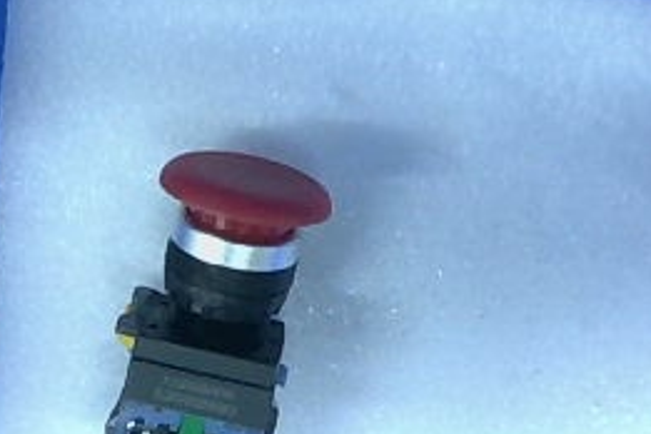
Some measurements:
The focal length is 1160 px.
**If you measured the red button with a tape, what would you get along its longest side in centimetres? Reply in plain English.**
Along its longest axis, the red button measures 3.5 centimeters.

